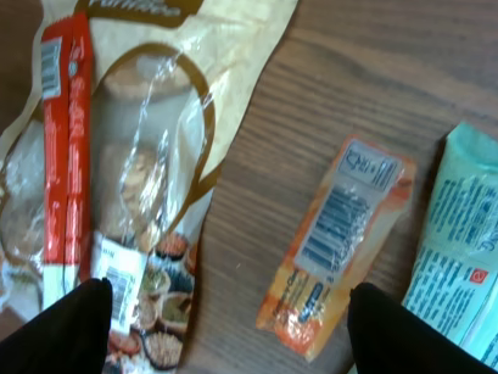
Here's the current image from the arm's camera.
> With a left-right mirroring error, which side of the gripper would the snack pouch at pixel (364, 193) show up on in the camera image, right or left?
Left.
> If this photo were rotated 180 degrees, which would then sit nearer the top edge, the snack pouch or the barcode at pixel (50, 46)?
The snack pouch.
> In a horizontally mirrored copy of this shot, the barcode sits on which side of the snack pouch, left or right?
Right.
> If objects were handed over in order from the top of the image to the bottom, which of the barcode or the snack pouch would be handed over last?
The snack pouch.
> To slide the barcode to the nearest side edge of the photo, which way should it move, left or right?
Left.
